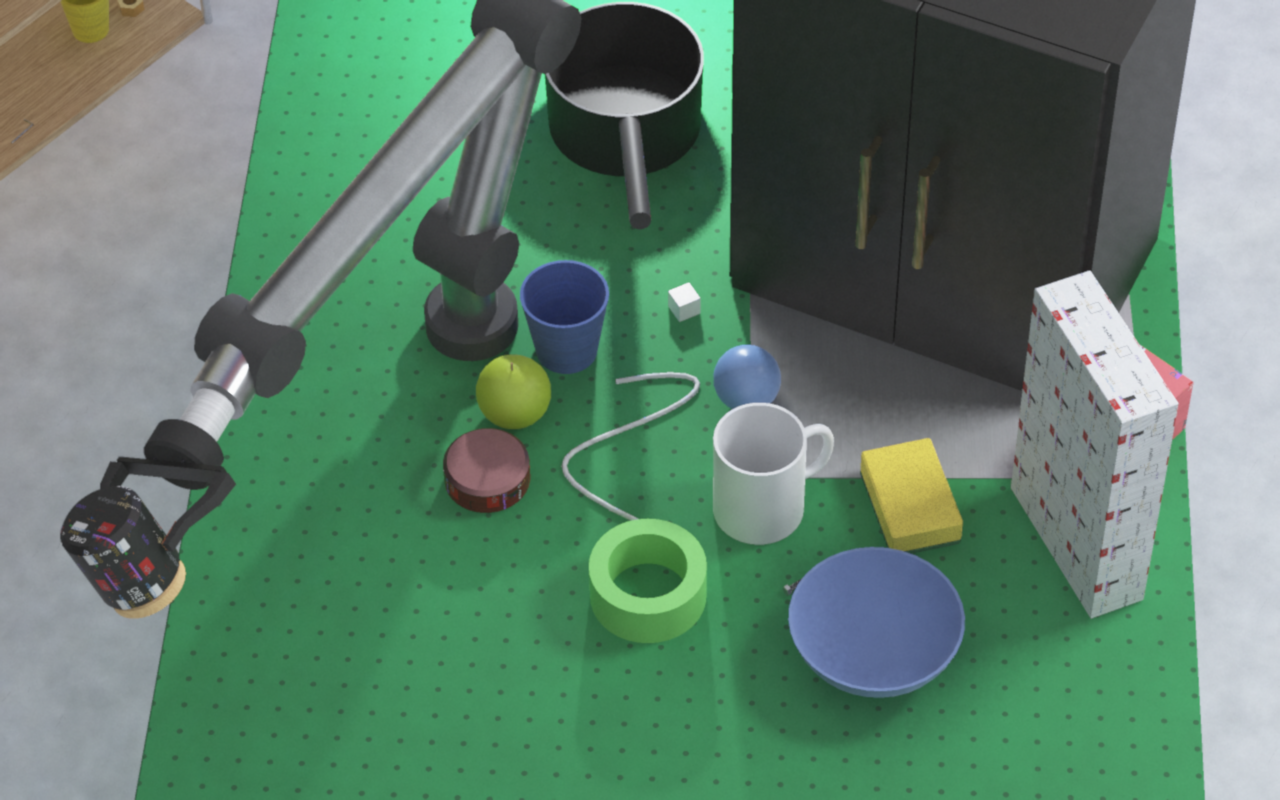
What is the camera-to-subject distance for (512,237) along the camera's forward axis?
337.4cm

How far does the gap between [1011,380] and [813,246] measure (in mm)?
241

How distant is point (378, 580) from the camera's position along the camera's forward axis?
3286 mm

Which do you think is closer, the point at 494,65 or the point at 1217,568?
the point at 494,65

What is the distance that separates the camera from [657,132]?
3.573 metres

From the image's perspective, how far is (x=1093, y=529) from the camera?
10.379 feet

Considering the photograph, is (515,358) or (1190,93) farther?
(1190,93)

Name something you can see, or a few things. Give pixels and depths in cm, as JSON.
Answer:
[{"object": "pot", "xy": [628, 96], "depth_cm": 368.6}]

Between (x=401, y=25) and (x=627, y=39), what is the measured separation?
0.264m

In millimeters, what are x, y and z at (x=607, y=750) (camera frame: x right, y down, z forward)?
(-30, 326, 3161)

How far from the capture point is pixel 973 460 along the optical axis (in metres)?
3.368

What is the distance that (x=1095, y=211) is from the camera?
3.200m

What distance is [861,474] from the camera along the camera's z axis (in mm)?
3352

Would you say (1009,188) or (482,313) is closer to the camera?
(1009,188)

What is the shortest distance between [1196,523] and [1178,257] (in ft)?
1.413

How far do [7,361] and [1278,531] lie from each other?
160.1 centimetres

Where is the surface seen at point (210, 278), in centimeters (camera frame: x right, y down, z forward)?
(-55.5, -15.7, 439.2)

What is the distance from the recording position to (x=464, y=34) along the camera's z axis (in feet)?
12.316
